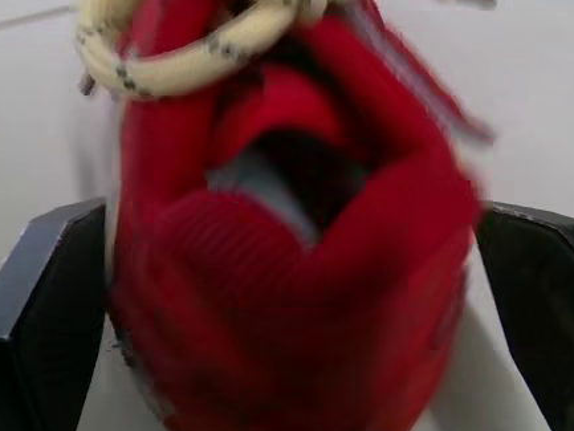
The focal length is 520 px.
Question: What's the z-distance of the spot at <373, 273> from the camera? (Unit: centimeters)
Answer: 6.7

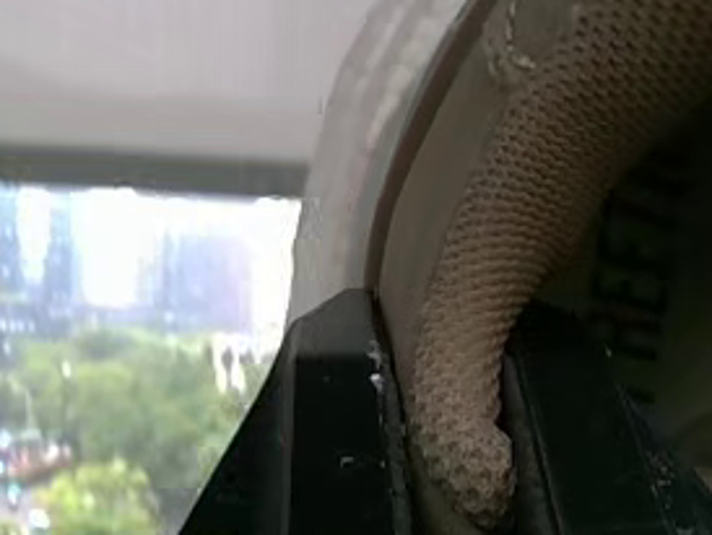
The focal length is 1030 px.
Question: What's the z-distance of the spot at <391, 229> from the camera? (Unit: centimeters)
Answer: 8.6

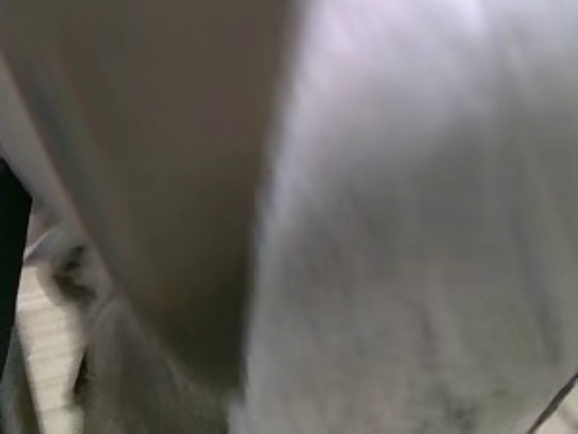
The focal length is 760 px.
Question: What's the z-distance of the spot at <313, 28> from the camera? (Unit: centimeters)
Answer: 6.1

